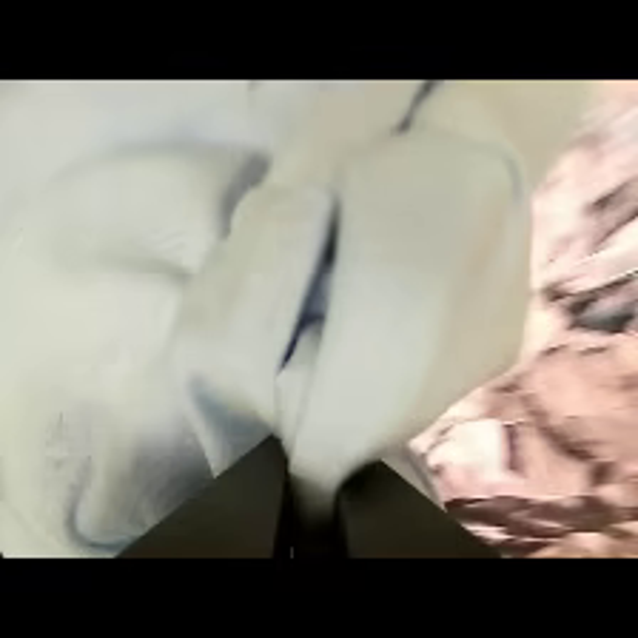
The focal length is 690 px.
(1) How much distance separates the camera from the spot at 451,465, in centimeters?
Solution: In this image, the depth of the spot at 451,465 is roughly 40.9 cm.
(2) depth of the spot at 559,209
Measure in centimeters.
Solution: In camera coordinates, the spot at 559,209 has a depth of 40.0 cm.
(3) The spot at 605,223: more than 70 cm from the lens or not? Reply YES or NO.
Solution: NO
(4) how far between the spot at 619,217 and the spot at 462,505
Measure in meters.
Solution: Taking depth into account, the spot at 619,217 and the spot at 462,505 are 0.194 m apart.
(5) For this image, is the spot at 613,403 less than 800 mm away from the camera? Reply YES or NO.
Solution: YES
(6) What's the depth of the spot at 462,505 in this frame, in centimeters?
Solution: Measured from the camera, the spot at 462,505 is 41.0 cm away.
